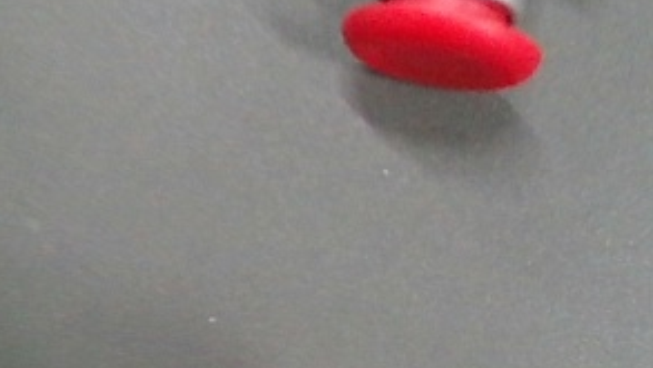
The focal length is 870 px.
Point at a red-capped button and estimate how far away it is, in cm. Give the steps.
Location: (435, 36)
Opposite edges: (343, 27), (541, 47)
Span in pixels = sqrt((541 - 343)**2 + (47 - 27)**2) = 199 px
Physical span ~ 3.7 cm
Distance = focal length * physical span / span in pixels = 870 * 3.7 / 199 = 16.2 cm
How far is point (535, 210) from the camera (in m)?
0.188
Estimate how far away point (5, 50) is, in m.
0.189
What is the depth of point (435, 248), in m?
0.189
